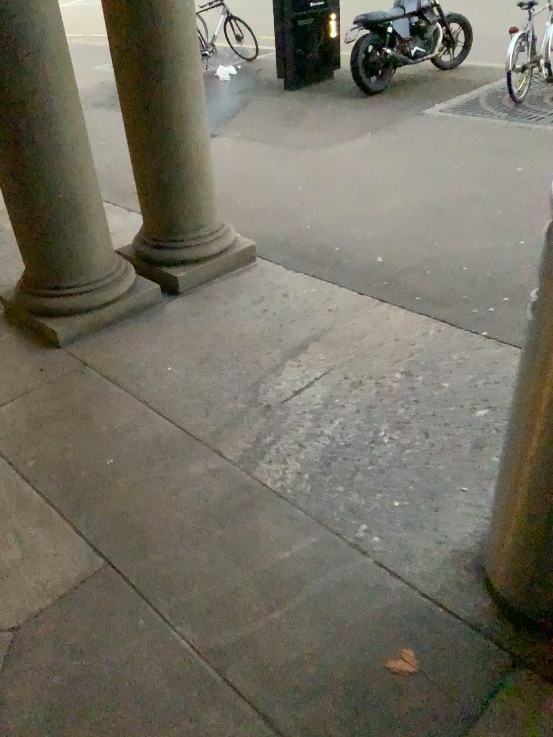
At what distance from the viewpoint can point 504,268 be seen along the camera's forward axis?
329cm

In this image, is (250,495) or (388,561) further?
(250,495)

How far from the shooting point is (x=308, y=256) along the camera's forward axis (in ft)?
11.6

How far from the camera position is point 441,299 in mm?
3025

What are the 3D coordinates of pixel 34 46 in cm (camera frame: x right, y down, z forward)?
(-93, -121, 237)

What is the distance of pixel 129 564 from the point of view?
5.74 feet

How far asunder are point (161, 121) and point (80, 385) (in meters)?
1.33

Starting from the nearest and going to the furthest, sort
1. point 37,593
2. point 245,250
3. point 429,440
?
1. point 37,593
2. point 429,440
3. point 245,250

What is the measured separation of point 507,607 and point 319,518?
22.5 inches

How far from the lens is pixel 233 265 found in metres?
3.42

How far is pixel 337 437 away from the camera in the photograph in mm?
2176

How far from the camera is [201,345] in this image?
2.76 metres

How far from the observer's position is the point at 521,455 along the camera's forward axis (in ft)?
4.46

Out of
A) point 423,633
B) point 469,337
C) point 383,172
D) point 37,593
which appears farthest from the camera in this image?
point 383,172

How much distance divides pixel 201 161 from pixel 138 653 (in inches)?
93.9

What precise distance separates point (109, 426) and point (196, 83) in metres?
1.73

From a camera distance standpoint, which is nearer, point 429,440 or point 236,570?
point 236,570

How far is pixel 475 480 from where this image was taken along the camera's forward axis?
6.43 ft

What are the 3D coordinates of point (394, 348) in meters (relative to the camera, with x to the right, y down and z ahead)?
(0.52, -0.05, 2.67)

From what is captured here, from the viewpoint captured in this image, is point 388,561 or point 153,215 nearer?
point 388,561

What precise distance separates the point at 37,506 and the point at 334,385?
1168 millimetres

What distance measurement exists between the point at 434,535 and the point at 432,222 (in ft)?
8.48

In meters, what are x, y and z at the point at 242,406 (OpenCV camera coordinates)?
(-0.13, 0.17, 2.36)
